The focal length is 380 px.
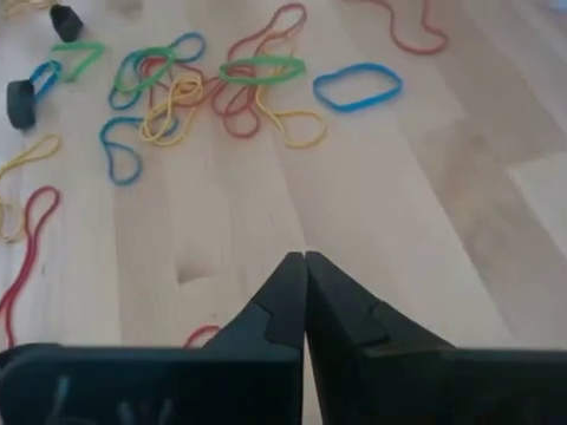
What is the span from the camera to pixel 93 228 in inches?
11.94

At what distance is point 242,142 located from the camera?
31.3 centimetres

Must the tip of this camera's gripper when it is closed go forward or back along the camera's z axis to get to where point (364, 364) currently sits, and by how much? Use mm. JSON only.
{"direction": "back", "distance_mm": 49}

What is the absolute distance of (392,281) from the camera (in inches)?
9.53

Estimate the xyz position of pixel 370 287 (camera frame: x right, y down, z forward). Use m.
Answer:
(0.054, 0.047, 0.243)

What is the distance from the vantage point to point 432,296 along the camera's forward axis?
0.234 metres

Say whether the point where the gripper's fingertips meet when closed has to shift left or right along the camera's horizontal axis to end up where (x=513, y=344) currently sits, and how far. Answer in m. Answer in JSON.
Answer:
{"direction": "right", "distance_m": 0.121}

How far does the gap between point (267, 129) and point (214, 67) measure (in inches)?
3.82

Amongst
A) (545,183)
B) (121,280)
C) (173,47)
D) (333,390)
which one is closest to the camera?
(333,390)

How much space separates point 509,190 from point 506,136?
4.3cm

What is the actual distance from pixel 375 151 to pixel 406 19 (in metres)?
0.140

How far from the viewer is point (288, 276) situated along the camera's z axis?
8.7cm

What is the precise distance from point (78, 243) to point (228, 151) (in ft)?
0.466

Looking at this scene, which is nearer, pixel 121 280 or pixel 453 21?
pixel 121 280

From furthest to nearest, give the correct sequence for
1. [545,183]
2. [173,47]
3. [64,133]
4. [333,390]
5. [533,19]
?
[173,47], [64,133], [533,19], [545,183], [333,390]

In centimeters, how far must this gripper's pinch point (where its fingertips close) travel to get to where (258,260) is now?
15.8

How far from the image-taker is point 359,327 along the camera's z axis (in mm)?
66

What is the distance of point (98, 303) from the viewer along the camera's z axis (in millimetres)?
273

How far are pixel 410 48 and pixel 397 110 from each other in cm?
6.5

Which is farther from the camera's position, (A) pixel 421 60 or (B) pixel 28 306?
(A) pixel 421 60

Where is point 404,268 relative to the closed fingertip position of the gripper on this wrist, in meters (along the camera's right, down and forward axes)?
(0.071, 0.017, 0.135)

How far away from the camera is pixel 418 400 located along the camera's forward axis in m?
0.045

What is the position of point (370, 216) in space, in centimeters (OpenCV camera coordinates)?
(5.8, 0.3, 26.4)

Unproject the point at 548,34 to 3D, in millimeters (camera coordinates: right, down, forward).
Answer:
(203, -137, 302)

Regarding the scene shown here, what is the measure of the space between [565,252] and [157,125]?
12.41 inches

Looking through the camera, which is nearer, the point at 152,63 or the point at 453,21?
the point at 453,21

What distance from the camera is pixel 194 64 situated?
1.203 feet
